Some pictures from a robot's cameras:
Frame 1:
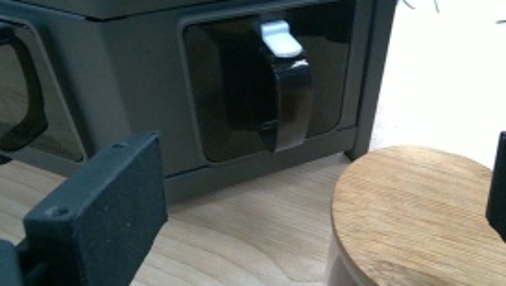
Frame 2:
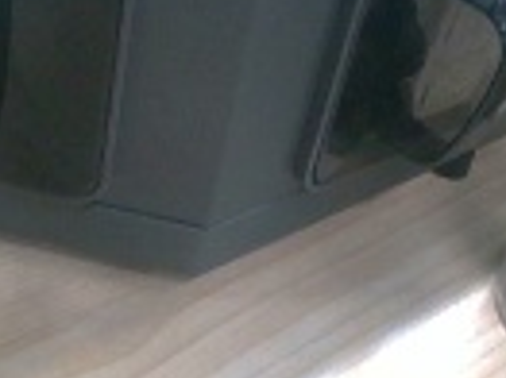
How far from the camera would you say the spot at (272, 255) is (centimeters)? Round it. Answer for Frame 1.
17
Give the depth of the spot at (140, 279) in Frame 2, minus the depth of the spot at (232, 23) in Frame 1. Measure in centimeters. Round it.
9
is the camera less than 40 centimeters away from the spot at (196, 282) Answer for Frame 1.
yes
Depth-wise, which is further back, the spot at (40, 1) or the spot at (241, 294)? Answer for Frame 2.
spot at (241, 294)
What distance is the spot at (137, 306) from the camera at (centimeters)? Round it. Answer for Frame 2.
24
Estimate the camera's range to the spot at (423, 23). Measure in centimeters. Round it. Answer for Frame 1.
35
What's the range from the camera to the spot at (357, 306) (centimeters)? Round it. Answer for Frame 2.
25
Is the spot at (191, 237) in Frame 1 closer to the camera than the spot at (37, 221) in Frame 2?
yes
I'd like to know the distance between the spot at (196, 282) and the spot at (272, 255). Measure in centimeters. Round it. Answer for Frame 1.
3
